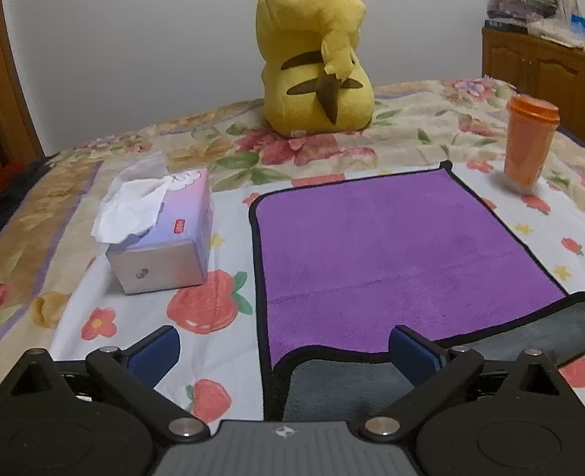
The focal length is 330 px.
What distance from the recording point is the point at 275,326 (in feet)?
0.86

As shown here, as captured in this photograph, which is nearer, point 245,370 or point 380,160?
point 245,370

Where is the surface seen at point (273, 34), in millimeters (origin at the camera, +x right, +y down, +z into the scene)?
(-36, -413, 585)

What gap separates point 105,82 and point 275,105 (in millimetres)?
1255

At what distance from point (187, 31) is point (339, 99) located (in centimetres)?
115.7

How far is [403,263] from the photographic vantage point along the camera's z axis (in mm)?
309

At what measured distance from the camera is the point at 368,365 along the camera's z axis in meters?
0.21

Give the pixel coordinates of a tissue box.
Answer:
(163, 246)

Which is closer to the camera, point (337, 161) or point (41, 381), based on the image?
point (41, 381)

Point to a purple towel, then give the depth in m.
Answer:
(391, 255), 0.320 m

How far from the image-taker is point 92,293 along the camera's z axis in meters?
0.31

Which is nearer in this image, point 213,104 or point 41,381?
point 41,381

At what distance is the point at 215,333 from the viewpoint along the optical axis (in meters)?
0.27

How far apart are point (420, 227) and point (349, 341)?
0.17 metres

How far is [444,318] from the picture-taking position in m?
0.25

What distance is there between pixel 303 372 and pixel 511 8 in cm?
202.8

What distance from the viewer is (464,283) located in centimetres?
27.9

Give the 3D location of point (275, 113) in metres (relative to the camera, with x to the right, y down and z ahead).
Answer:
(-0.033, -0.256, 0.654)

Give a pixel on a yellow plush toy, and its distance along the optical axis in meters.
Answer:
(315, 58), 0.582 meters

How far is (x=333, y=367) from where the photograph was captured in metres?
0.20
